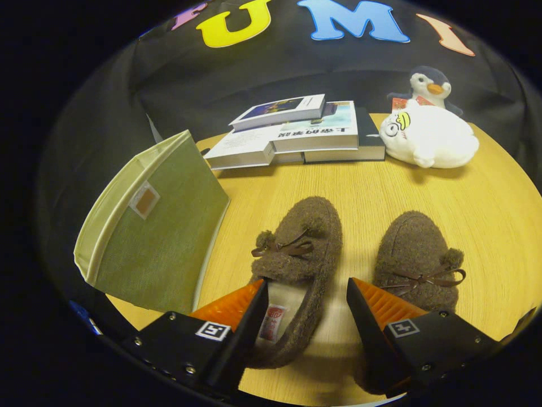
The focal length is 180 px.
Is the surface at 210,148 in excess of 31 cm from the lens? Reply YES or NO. YES
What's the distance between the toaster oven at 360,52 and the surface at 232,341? No toaster oven in view, so I can't say.
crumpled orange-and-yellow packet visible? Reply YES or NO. NO
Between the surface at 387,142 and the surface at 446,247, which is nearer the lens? the surface at 446,247
